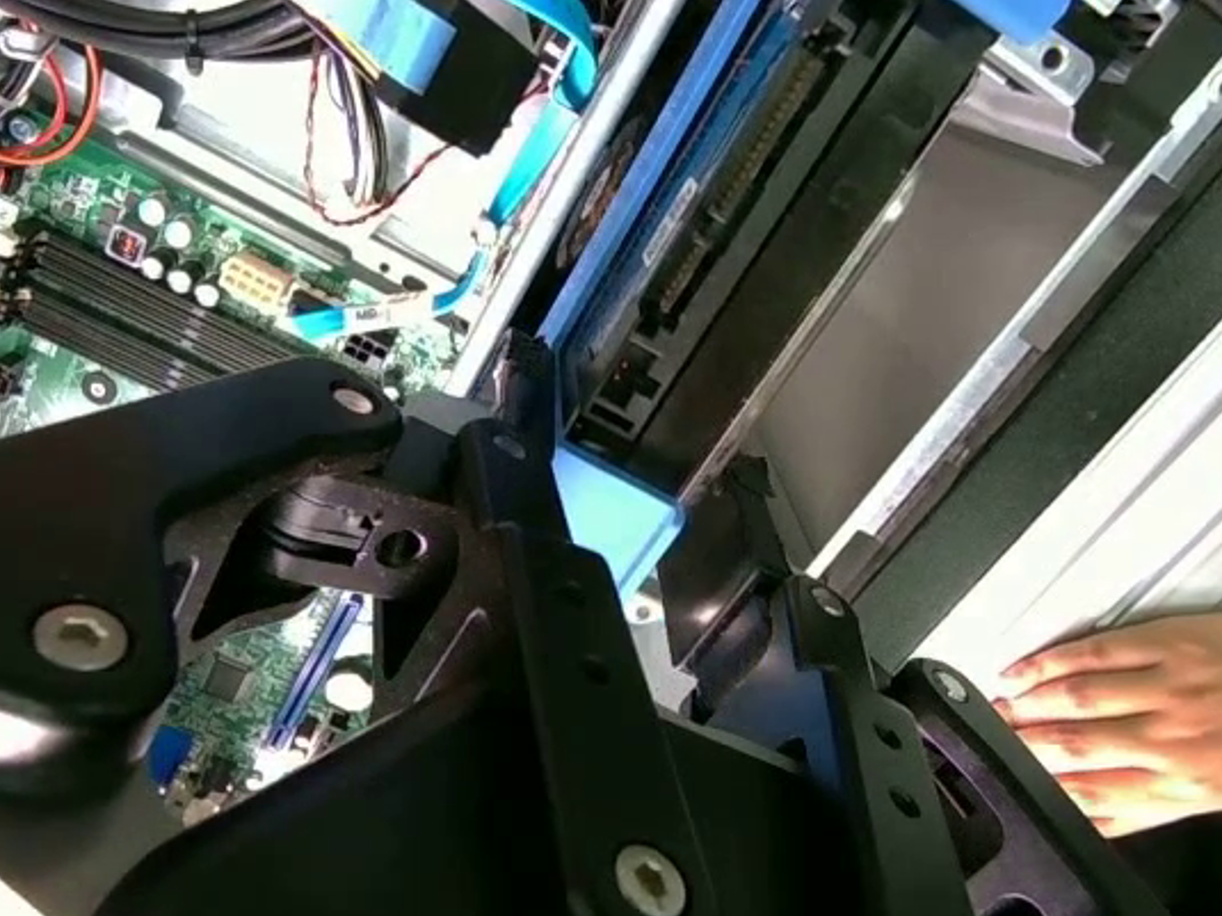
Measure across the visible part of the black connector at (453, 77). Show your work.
Real size ≈ 1.4 cm
Endpoints: (423, 129), (489, 19)
Size in the image = √((489 - 423)² + (129 - 19)²) = 128 px
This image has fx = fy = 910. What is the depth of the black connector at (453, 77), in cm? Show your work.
Depth = focal length × real size / size in the image = 910 × 1.4 / 128 = 10.0 cm
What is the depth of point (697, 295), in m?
0.14
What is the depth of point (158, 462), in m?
0.08
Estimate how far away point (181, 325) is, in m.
0.30
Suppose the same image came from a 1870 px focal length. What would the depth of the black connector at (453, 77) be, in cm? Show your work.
Depth = focal length × real size / size in the image = 1870 × 1.4 / 128 = 20.5 cm
